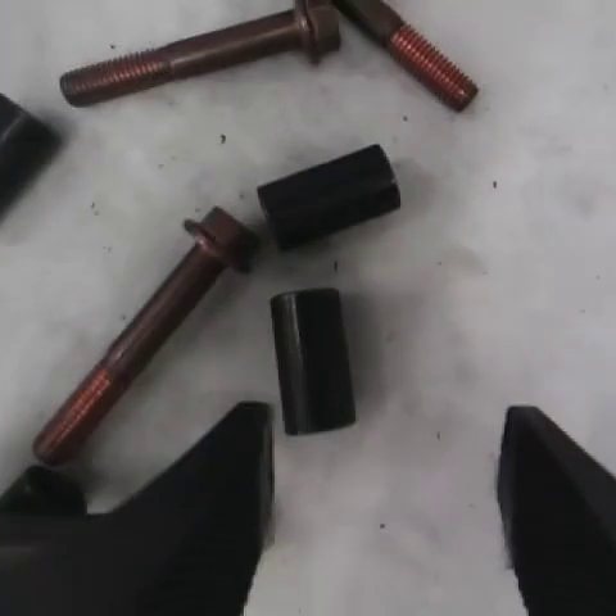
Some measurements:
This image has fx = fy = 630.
Give me the width of the black sleeve, please. Tell me briefly.
Approximately 1.8 centimeters.
The black sleeve: how long? Tell me briefly.
I make the black sleeve about 3.4 centimeters.
what is distance between the black sleeve at [312, 361] and the counter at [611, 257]
Tell me briefly.
approx 8.7 centimeters
